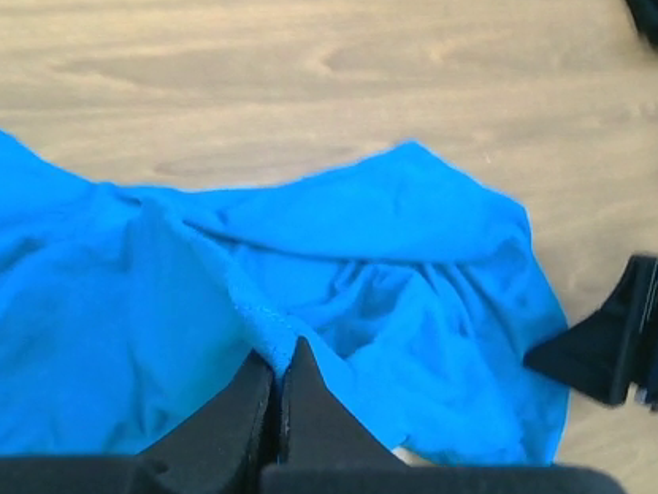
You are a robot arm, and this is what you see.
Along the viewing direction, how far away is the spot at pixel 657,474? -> 523 millimeters
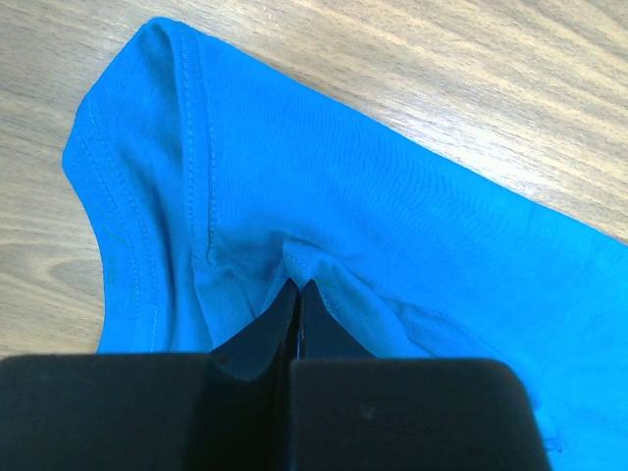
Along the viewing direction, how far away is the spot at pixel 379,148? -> 149 millimeters
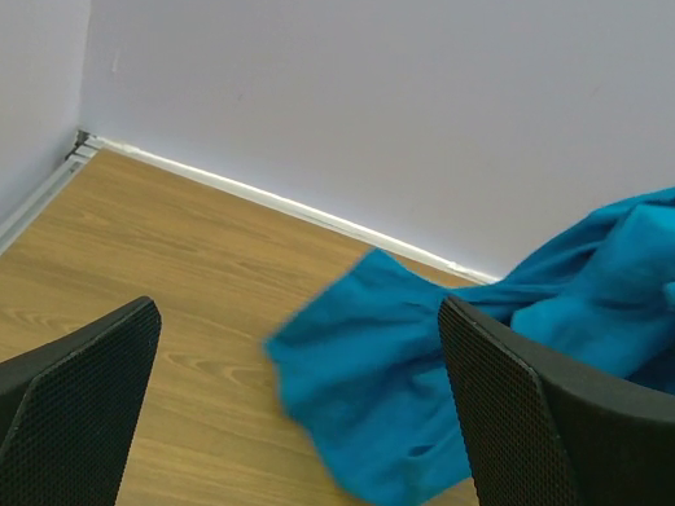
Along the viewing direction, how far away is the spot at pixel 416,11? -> 610 millimeters
